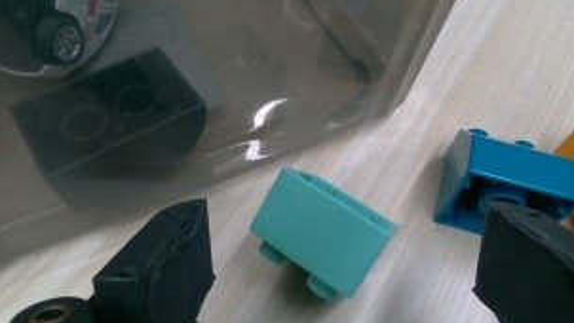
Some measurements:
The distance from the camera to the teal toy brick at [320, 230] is 105 mm.
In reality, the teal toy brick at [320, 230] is 22 mm wide.
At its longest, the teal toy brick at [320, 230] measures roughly 31 mm.
